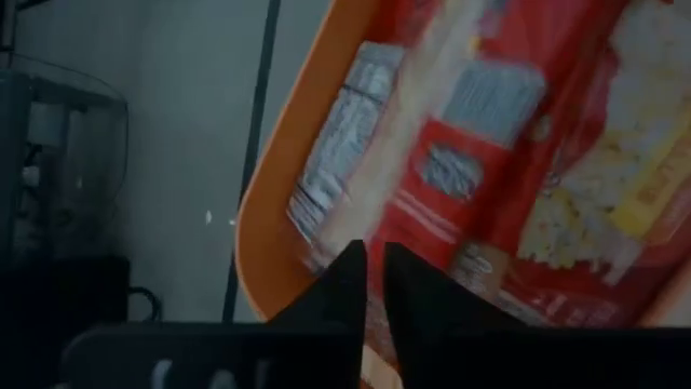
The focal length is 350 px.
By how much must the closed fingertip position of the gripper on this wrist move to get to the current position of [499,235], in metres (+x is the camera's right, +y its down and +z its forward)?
(0.051, -0.004, 0.031)

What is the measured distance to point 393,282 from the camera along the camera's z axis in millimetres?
88

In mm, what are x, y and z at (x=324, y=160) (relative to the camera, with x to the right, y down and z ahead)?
(-13, -20, 188)

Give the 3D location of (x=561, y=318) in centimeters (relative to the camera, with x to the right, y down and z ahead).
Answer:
(9.1, 5.1, 14.7)

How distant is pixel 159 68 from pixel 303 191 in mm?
2328

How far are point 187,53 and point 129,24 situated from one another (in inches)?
30.98

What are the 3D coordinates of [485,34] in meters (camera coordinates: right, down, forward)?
(0.052, -0.062, 0.130)

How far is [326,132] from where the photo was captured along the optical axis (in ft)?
0.629

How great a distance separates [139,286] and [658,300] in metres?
2.388

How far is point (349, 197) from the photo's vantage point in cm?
16.8

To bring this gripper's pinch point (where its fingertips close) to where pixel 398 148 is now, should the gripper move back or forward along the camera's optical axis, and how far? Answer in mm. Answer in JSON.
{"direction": "forward", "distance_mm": 42}

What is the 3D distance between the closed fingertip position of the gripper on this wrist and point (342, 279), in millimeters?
34

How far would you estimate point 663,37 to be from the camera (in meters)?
0.129

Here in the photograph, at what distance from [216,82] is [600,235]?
192.2 centimetres

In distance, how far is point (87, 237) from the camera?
2.207 m

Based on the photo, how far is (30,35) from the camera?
324.5cm

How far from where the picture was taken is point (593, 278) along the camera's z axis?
0.142 m

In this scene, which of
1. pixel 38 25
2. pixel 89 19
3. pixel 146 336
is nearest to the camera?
pixel 146 336

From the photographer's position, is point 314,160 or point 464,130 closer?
point 464,130

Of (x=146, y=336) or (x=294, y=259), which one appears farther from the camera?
(x=294, y=259)

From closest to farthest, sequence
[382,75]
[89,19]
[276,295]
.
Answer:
[382,75]
[276,295]
[89,19]

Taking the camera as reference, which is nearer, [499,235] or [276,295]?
[499,235]

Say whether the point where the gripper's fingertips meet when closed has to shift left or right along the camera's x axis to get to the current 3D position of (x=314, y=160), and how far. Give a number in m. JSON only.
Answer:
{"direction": "left", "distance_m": 0.029}

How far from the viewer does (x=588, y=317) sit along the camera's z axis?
5.62 inches

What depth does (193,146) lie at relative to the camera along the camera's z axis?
186.5 centimetres

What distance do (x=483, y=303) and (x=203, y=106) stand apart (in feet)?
6.559

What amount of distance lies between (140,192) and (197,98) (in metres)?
0.718
